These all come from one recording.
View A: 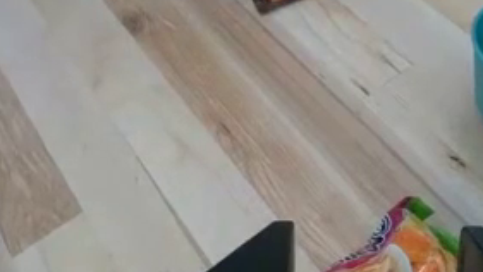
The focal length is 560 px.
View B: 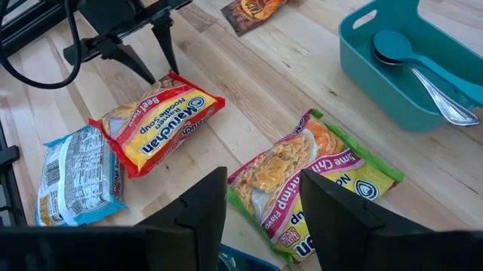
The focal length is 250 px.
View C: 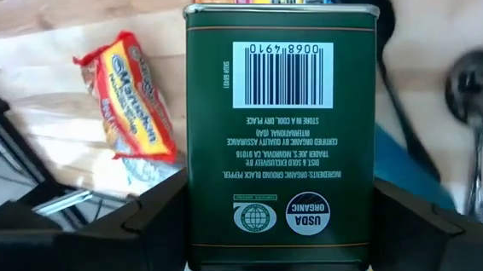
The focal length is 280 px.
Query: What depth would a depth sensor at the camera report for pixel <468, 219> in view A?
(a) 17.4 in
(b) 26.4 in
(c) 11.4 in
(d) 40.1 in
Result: (c) 11.4 in
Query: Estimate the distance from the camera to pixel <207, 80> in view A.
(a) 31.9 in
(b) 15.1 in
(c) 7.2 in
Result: (b) 15.1 in
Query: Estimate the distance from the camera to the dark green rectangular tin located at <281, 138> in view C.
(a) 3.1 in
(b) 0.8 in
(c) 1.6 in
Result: (a) 3.1 in
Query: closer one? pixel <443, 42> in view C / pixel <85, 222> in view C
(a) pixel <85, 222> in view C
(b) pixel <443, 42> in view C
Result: (b) pixel <443, 42> in view C
